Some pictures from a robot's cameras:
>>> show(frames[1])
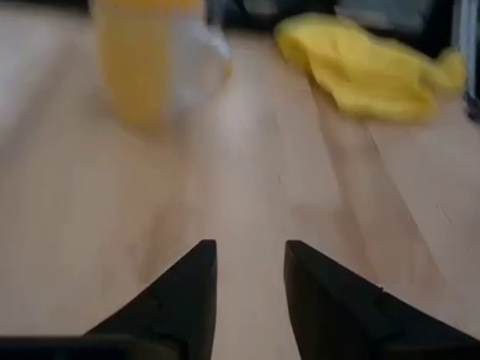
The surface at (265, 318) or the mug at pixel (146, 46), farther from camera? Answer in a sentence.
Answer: Between the surface at (265, 318) and the mug at pixel (146, 46), the greater distance from the camera belongs to the mug at pixel (146, 46).
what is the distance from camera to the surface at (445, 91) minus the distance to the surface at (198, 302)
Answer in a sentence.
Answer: The difference in camera distance, the surface at (445, 91) minus the surface at (198, 302), is 0.445 metres.
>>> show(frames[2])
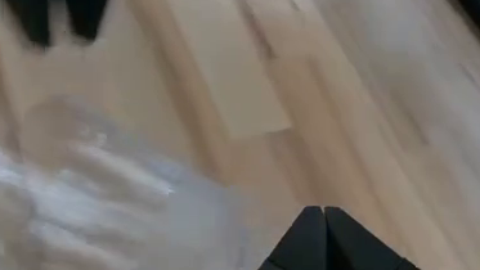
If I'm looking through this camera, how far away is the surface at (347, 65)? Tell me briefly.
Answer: The surface at (347, 65) is at a depth of 0.289 metres.
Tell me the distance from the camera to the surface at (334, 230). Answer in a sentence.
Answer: The surface at (334, 230) lies at roughly 0.087 metres from the camera.
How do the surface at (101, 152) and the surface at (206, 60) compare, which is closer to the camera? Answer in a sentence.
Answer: Between the surface at (101, 152) and the surface at (206, 60), the one more in the foreground is the surface at (101, 152).
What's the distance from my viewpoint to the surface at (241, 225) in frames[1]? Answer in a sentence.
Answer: The surface at (241, 225) in frames[1] has a depth from the camera of 0.273 metres.
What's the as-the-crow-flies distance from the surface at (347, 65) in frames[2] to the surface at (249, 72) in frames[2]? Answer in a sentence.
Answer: Going straight from the surface at (347, 65) in frames[2] to the surface at (249, 72) in frames[2] covers 0.078 metres.
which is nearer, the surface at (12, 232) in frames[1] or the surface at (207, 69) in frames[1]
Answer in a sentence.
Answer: In the depth comparison of the surface at (12, 232) in frames[1] and the surface at (207, 69) in frames[1], the closer one is the surface at (12, 232) in frames[1].
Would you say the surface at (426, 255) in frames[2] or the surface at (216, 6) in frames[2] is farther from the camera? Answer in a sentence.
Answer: Measured from the camera, the farther of the surface at (426, 255) in frames[2] and the surface at (216, 6) in frames[2] is the surface at (216, 6) in frames[2].
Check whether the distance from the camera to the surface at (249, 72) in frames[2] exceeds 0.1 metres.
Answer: yes
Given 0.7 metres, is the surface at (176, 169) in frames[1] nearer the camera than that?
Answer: yes
